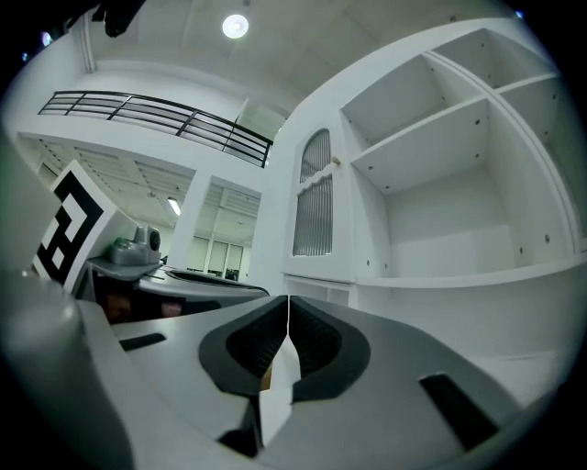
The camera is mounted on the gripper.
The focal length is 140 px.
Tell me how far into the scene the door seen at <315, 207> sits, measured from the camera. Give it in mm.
438

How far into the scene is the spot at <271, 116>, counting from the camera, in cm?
293.9

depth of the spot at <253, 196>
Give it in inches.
85.0

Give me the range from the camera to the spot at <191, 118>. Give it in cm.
170.6

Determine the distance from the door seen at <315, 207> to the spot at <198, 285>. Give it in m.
0.400

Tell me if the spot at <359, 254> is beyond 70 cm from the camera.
No.

